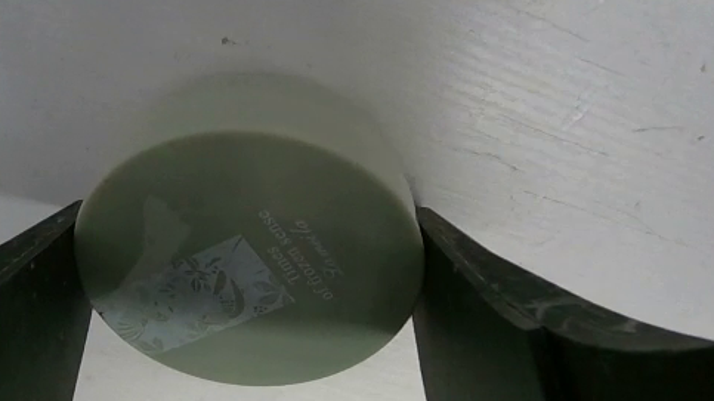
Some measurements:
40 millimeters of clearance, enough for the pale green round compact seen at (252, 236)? No.
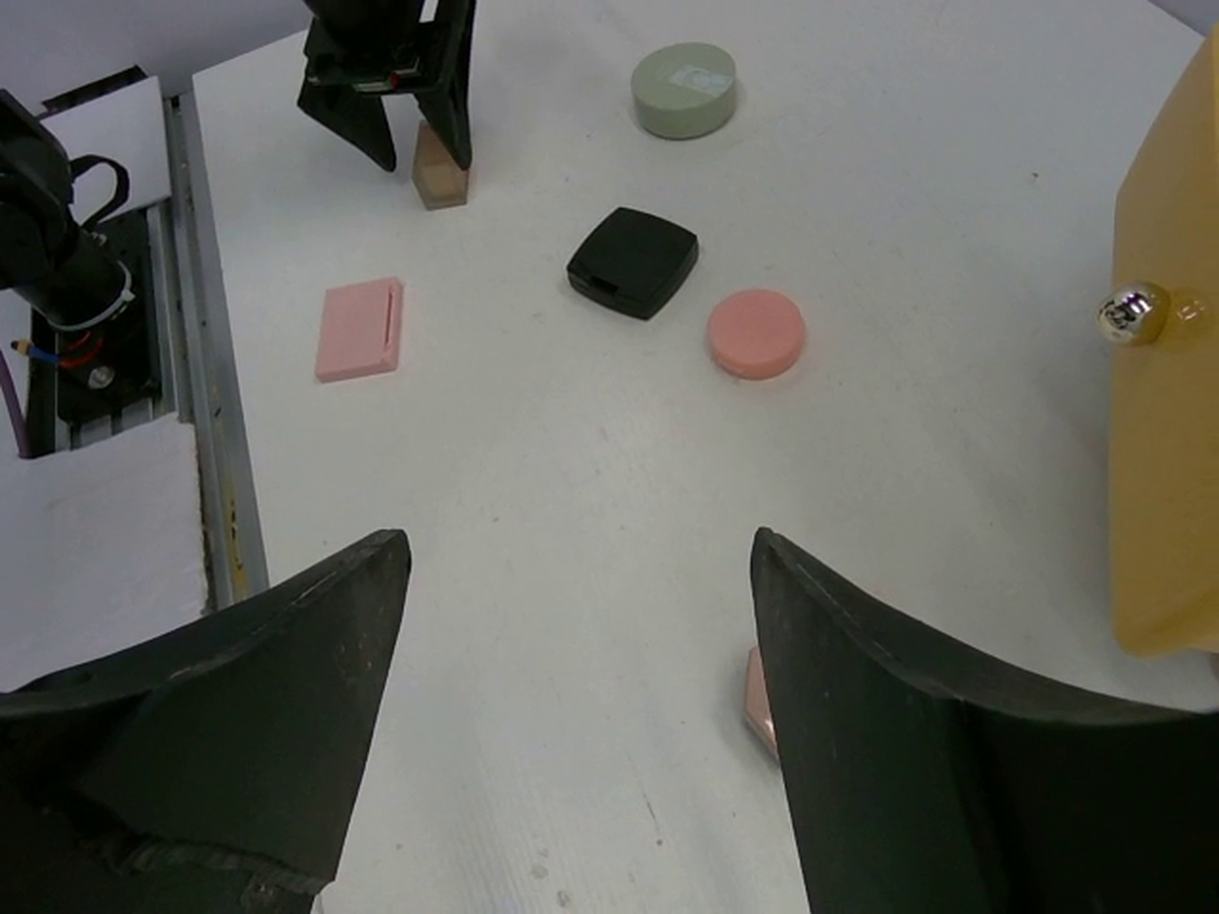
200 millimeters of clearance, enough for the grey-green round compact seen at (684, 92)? Yes.
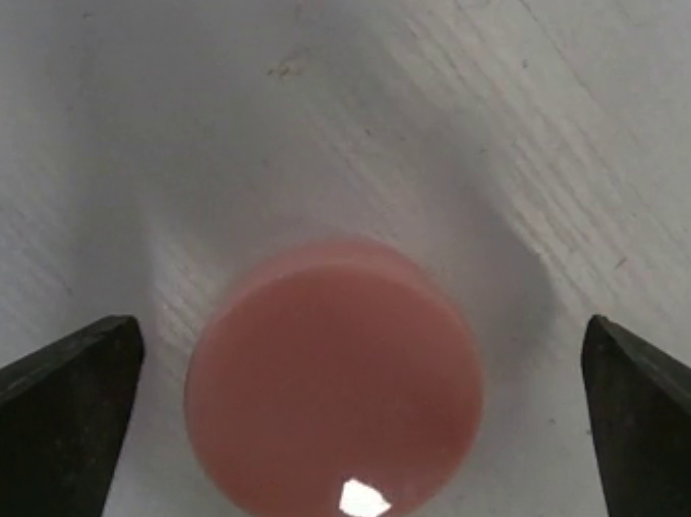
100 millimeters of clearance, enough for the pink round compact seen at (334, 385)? Yes.
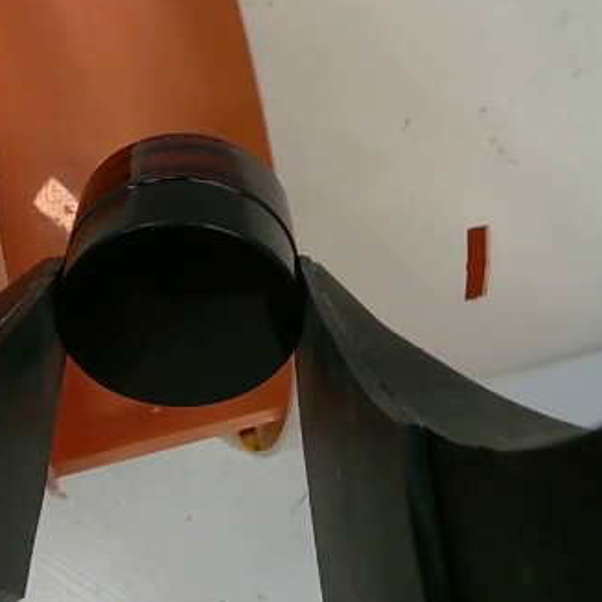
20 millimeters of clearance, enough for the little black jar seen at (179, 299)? No.
